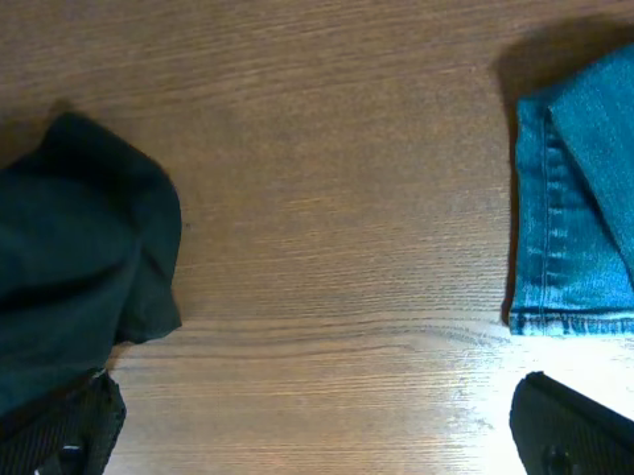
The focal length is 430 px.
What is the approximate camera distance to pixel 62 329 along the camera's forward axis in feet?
0.772

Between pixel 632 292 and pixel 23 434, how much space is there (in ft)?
0.967

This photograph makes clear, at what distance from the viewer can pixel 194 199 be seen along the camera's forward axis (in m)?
0.278

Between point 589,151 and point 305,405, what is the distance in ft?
0.761

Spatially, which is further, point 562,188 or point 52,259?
point 562,188

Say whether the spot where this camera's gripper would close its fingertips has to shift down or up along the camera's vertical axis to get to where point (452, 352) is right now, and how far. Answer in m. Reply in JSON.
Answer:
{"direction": "down", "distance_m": 0.040}

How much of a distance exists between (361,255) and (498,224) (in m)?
0.085

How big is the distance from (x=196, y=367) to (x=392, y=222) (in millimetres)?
169

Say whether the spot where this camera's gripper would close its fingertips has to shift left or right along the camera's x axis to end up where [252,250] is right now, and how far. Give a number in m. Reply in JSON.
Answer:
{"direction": "left", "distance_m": 0.041}

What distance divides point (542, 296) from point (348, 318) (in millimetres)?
118

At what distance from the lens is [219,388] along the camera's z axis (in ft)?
0.988

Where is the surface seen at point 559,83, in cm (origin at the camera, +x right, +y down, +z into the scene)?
(12.5, -8.0, 22.0)

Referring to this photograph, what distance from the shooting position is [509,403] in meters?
0.278

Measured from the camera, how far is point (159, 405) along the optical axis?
1.016 ft

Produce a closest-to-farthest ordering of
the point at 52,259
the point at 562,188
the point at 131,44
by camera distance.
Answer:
the point at 52,259
the point at 562,188
the point at 131,44

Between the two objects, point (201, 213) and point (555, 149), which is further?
point (201, 213)

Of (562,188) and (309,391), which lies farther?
(309,391)

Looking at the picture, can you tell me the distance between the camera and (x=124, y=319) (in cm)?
26.0

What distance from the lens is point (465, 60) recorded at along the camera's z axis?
0.244 m

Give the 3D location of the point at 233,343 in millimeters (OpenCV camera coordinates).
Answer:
(-57, 73, 293)

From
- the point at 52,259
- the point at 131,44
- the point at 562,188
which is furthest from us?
the point at 131,44

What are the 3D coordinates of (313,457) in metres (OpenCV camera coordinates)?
(-0.002, 0.156, 0.303)

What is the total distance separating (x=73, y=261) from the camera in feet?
0.729

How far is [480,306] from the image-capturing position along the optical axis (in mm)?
269

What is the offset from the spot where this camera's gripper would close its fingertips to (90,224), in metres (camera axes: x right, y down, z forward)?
(-0.117, -0.041, 0.126)

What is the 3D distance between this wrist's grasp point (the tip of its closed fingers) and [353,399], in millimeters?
211

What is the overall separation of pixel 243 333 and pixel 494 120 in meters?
0.207
